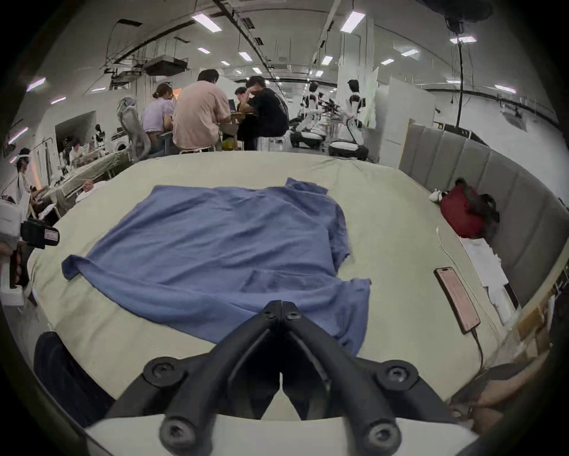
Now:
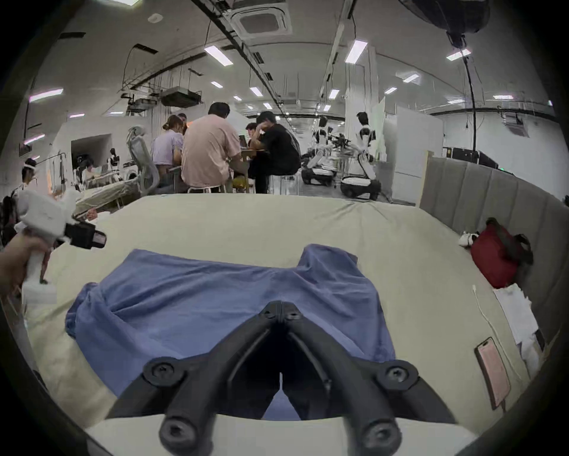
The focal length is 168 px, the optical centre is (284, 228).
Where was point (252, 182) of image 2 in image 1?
[241, 144]
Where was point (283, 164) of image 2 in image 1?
[271, 126]
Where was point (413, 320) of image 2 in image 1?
[375, 238]
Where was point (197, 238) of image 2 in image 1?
[197, 184]
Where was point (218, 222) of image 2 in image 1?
[214, 172]
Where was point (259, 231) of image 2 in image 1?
[250, 176]
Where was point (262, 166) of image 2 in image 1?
[250, 128]
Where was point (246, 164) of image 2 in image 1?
[235, 126]
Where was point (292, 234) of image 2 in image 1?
[278, 178]
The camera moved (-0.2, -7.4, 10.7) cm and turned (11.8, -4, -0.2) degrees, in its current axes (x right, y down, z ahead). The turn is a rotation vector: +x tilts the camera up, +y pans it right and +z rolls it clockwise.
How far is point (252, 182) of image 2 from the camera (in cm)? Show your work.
In image 1: (241, 144)
Lens distortion: too large to triangulate
Depth ≈ 194.1 cm
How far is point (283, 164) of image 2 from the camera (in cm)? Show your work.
In image 1: (271, 126)
Lens distortion: too large to triangulate
Depth ≈ 171.9 cm
